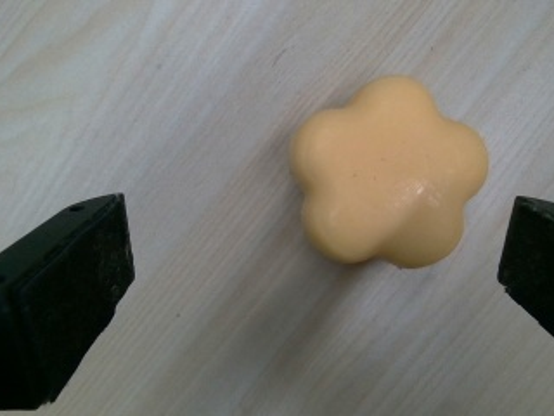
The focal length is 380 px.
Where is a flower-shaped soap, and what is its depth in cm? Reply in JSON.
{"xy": [388, 162], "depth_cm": 11.7}
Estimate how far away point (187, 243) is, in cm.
14.9
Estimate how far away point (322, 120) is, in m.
0.120
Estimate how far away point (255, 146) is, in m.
0.150
